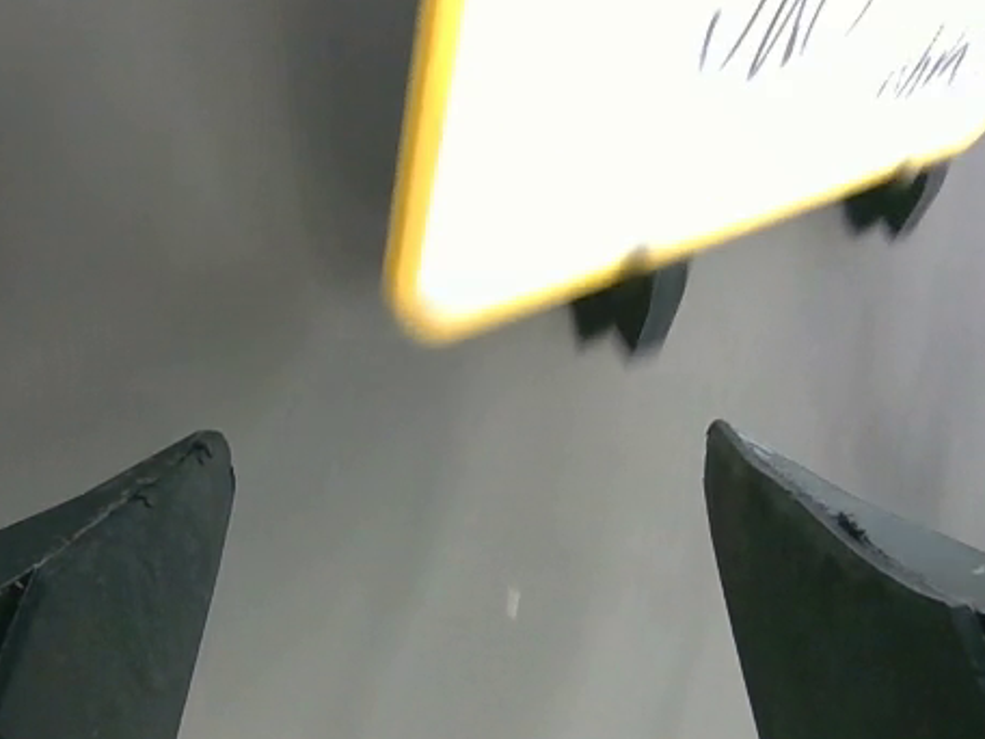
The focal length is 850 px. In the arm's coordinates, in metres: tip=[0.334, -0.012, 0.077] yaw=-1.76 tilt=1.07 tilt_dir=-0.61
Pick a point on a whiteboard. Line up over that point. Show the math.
Whiteboard: pixel (698, 27)
Going straight down, the gripper lands at: (311, 433)
Offset right in the picture ~ 0.056 m
Offset up in the picture ~ 0.088 m
Picture right, in the arm's axes = (cos(yaw), sin(yaw)) = (cos(-1.76), sin(-1.76)) = (-0.188, -0.982)
Picture up, in the arm's axes = (-sin(yaw), cos(yaw)) = (0.982, -0.188)
Move = offset right * picture right + offset up * picture up = 0.056 * (-0.188, -0.982) + 0.088 * (0.982, -0.188) = (0.076, -0.072) m
Target = tip + move = (0.334, -0.012) + (0.076, -0.072) = (0.410, -0.084) m
Length of the move = sqrt(0.076**2 + (-0.072)**2) = 0.105 m
Lined up already (within 0.02 m)? 0.105 >= 0.02, so no
